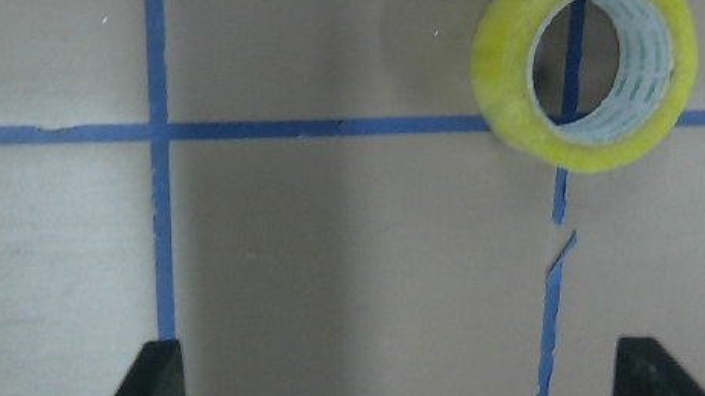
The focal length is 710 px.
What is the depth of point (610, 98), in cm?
42.2
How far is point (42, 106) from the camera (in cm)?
37.4
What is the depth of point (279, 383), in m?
0.425
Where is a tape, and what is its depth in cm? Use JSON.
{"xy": [647, 11], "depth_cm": 37.7}
